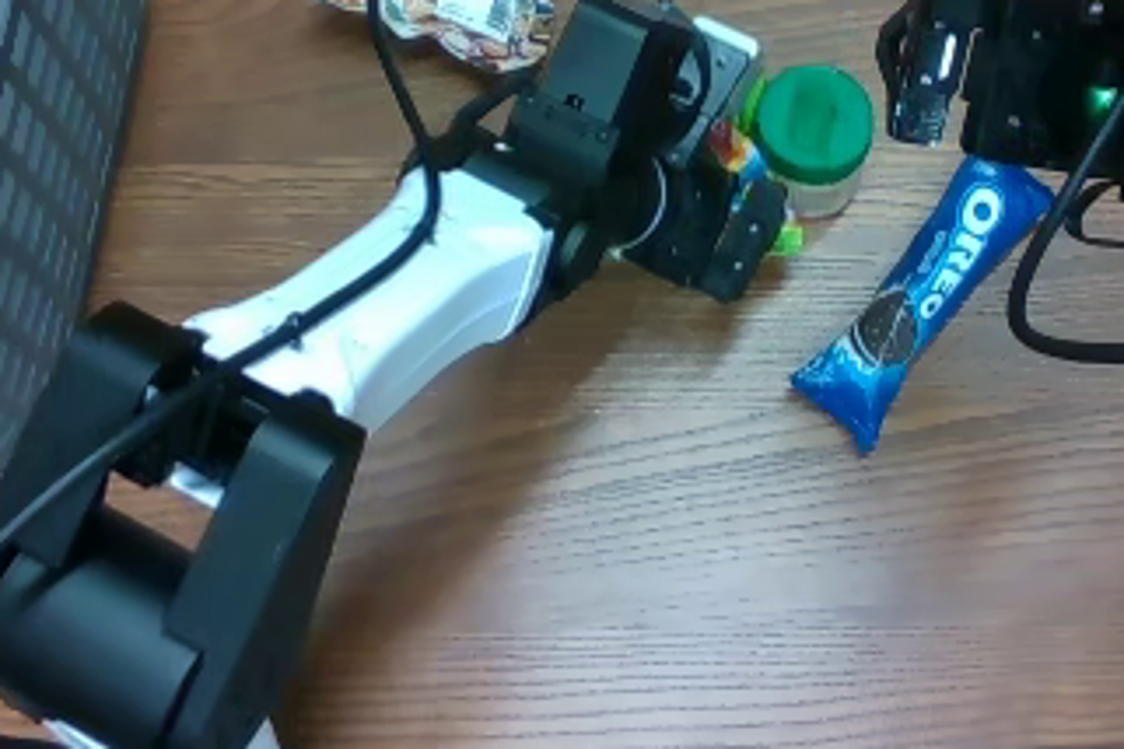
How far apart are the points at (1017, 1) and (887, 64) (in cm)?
8.6
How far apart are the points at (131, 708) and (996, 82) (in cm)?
36.0
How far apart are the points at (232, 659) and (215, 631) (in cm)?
0.9
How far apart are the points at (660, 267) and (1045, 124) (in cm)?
27.2
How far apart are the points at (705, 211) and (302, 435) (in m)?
0.379
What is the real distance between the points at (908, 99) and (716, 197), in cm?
21.3
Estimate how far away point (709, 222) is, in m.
0.809
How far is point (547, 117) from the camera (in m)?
0.707
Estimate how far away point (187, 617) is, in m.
0.458
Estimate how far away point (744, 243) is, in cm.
82.3
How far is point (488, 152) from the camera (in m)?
0.662
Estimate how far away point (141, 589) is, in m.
0.473
